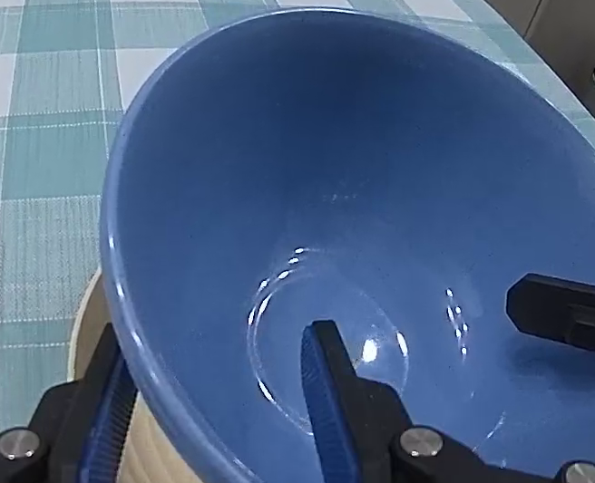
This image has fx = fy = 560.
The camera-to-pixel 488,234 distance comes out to 8 in.
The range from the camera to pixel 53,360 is 9 in.
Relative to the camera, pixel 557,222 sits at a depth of 7 in.
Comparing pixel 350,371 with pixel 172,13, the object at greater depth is pixel 172,13.
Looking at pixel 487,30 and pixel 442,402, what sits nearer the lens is pixel 442,402.
